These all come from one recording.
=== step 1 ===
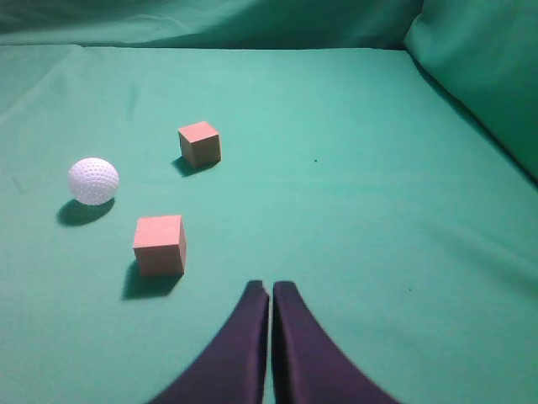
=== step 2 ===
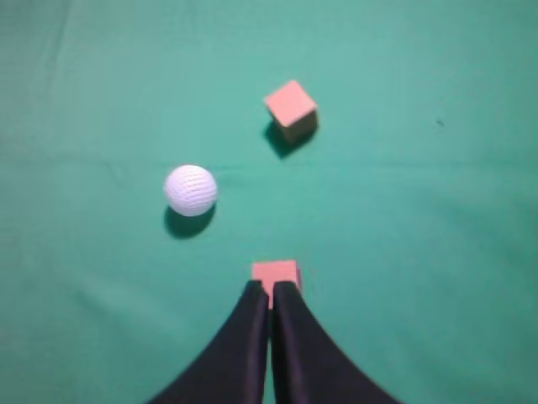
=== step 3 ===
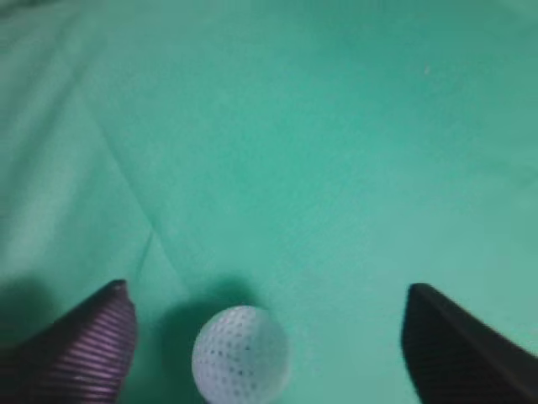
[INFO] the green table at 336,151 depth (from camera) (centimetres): 26.7
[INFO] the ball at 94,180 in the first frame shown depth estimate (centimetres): 33.0
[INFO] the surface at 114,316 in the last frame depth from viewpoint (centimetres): 9.4
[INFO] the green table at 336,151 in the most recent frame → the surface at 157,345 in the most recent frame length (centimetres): 15.4
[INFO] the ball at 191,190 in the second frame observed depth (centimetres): 31.5
